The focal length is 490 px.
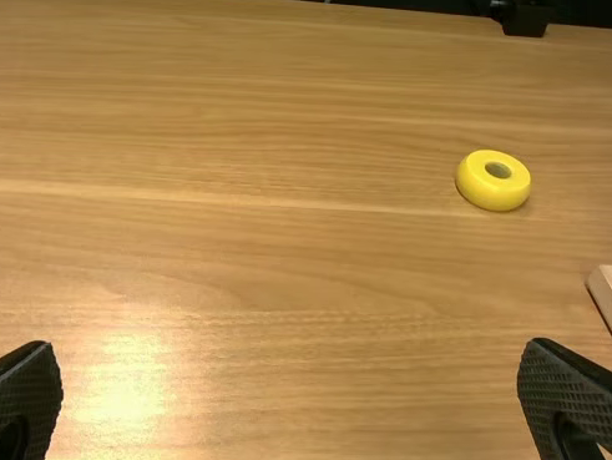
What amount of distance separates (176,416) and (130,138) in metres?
0.209

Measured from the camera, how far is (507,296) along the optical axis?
27.9cm

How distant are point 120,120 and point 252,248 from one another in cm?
16.2

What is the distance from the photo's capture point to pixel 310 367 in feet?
0.771

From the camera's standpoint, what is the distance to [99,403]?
0.210 m

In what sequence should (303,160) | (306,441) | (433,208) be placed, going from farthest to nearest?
(303,160) > (433,208) > (306,441)

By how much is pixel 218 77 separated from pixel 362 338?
0.888ft

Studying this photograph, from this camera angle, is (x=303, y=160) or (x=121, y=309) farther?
(x=303, y=160)

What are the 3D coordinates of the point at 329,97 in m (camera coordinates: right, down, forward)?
(0.020, -0.113, 0.411)

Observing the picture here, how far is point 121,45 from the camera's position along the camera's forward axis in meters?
0.440

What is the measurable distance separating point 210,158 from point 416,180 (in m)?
0.146

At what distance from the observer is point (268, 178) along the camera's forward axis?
12.89 inches

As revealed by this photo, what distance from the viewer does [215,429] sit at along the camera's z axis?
0.209 meters

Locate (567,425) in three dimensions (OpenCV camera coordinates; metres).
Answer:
(0.038, 0.028, 0.073)

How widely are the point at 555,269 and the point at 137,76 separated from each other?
347 millimetres

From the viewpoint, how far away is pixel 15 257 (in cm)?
25.8

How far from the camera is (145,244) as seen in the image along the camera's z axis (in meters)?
0.275

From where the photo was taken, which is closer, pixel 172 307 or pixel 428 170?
pixel 172 307

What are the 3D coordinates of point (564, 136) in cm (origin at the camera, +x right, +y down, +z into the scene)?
(21.3, -7.8, 40.7)

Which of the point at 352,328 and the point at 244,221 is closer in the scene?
the point at 352,328

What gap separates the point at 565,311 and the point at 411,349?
0.315 feet

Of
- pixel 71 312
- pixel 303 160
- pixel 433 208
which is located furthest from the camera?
pixel 303 160

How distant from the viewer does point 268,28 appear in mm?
497
